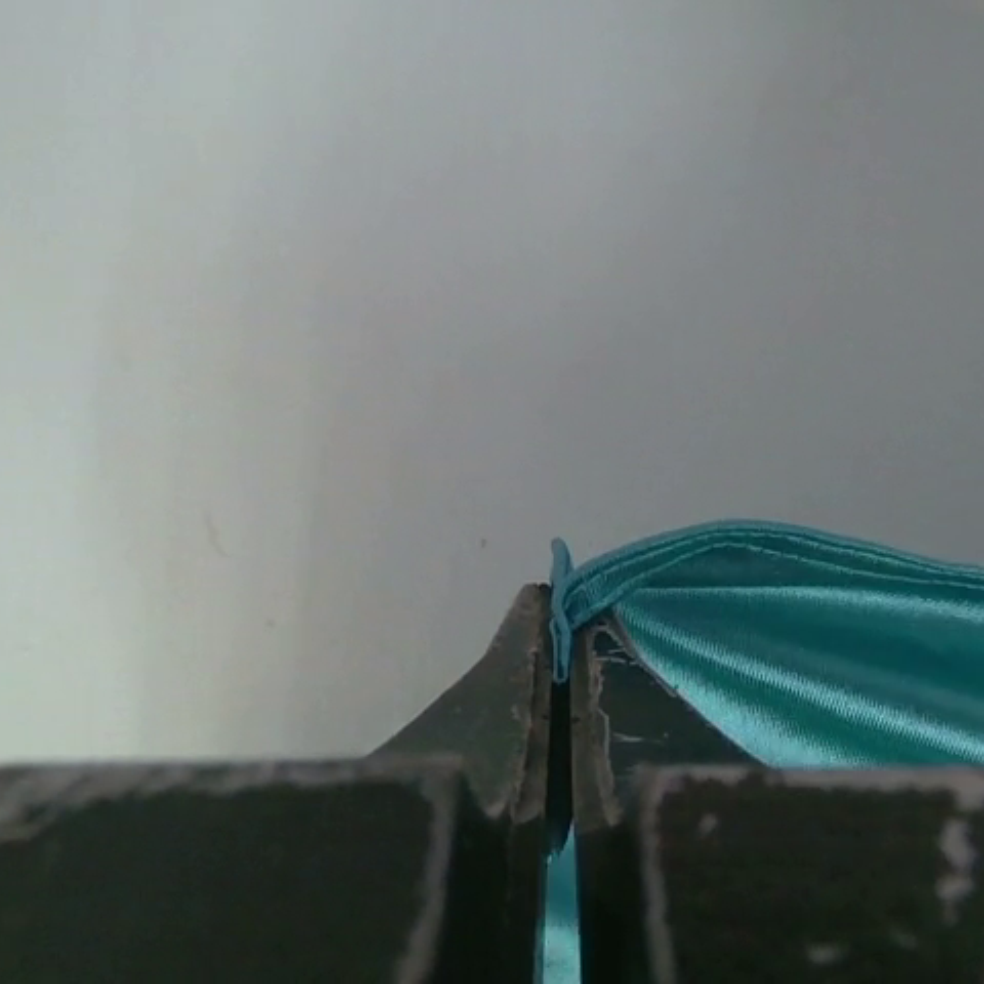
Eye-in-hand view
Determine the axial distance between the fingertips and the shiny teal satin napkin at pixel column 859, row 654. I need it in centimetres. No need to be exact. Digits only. 6
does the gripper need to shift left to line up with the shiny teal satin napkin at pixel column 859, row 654 No.
